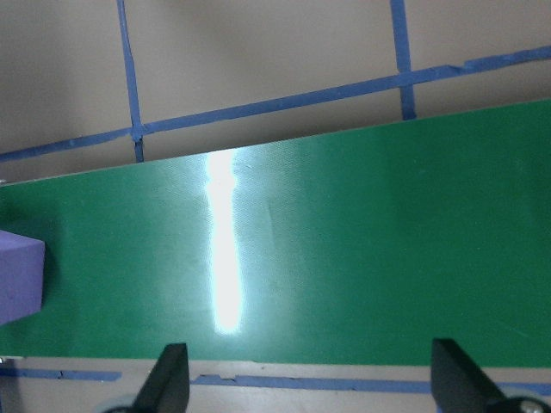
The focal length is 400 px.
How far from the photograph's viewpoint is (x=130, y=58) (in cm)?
37.4

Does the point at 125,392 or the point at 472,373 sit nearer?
the point at 472,373

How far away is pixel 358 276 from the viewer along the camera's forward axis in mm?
258

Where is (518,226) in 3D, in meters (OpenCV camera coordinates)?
(0.138, 0.012, 0.229)

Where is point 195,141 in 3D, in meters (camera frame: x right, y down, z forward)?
(-0.075, -0.058, 0.360)

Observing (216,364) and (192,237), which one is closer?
(192,237)

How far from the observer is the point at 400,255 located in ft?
0.82

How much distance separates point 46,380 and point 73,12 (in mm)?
391

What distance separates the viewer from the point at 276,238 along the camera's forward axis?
272mm

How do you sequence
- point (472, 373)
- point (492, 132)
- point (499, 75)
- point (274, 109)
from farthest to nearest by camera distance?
point (274, 109)
point (499, 75)
point (492, 132)
point (472, 373)

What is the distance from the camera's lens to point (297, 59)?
1.071ft

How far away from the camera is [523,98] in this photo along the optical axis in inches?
11.03

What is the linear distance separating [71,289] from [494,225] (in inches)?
12.41

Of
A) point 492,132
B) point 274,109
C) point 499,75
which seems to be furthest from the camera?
point 274,109

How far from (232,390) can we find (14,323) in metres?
0.20

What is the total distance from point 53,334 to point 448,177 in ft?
1.09

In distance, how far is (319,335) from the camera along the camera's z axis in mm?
269

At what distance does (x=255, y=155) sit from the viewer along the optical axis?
0.27 meters

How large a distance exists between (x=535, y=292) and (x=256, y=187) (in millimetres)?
181

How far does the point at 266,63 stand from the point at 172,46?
9.3 cm

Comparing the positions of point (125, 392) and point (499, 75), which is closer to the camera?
point (499, 75)

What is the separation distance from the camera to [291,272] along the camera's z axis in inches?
10.66

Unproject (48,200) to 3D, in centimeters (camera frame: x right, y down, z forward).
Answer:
(-18.7, -0.5, 32.3)
